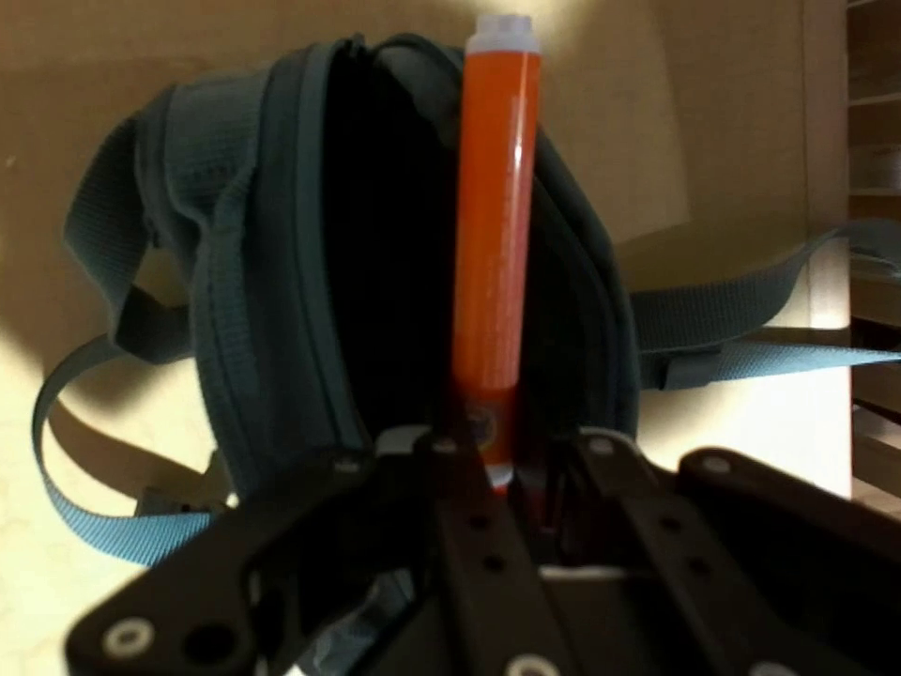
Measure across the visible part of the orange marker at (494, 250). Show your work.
Physical size ≈ 1.5 cm
Opposite edges: (456, 248), (525, 252)
Size in the image = sqrt((525 - 456)^2 + (252 - 248)^2) = 69 px
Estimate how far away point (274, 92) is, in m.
0.165
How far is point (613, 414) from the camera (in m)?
0.182
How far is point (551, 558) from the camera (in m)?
0.133
